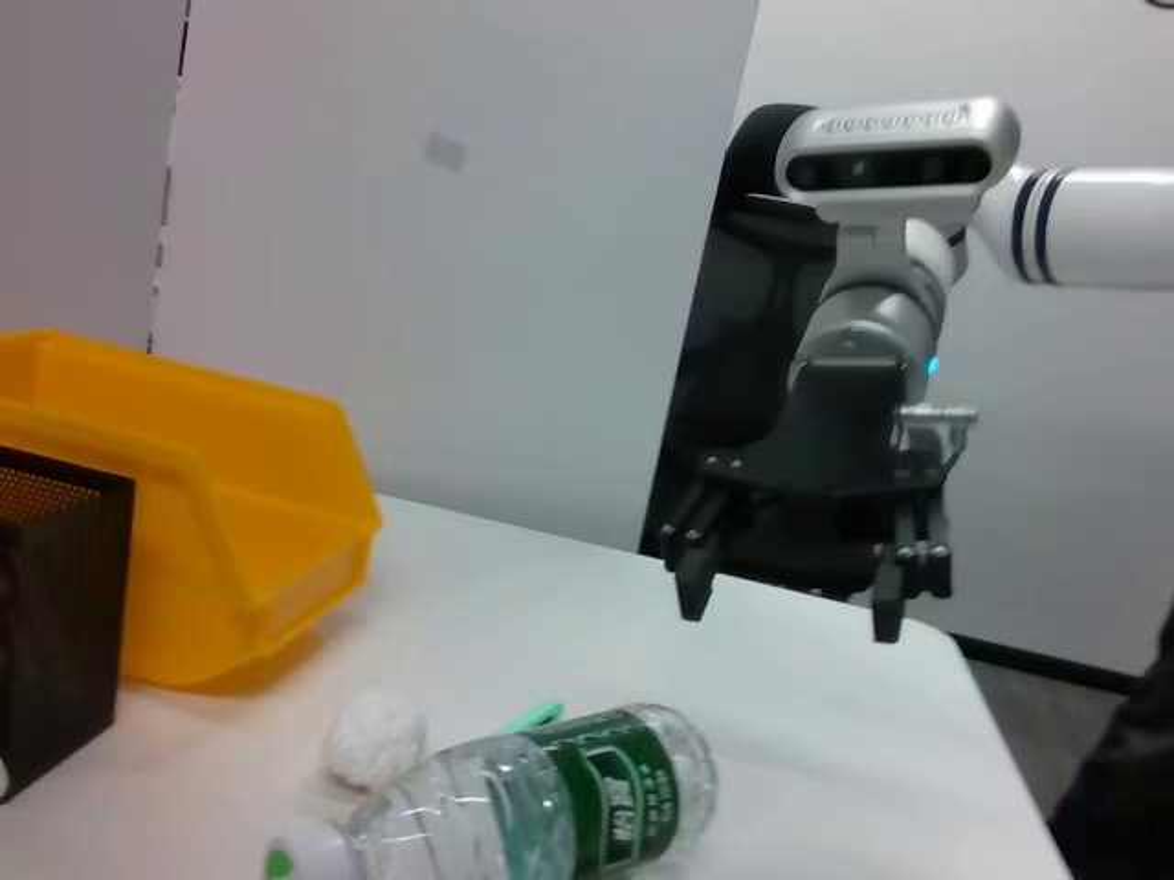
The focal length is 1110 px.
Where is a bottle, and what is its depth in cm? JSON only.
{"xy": [553, 798], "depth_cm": 39.0}
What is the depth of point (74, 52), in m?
0.689
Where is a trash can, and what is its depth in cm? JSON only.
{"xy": [186, 516], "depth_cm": 47.8}
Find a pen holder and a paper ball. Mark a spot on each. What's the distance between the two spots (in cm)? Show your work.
Pen holder: at (55, 607), depth ≈ 41.6 cm
Paper ball: at (371, 739), depth ≈ 45.7 cm
Offset across the image ≈ 12.4 cm
Depth offset = 45.7 − 41.6 = 4.1 cm
Straight-line distance = √(offset across the image² + depth offset²) = √(12.4² + 4.1²) = 13.1 cm
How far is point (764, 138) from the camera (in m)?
2.225
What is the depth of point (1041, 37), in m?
2.437
